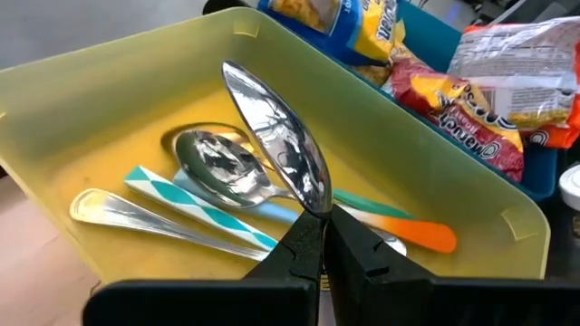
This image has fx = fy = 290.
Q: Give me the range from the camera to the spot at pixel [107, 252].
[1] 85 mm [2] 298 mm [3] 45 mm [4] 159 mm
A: 4
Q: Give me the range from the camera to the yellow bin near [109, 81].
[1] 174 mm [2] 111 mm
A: 1
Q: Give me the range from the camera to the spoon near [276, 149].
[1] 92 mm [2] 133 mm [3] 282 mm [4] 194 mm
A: 1
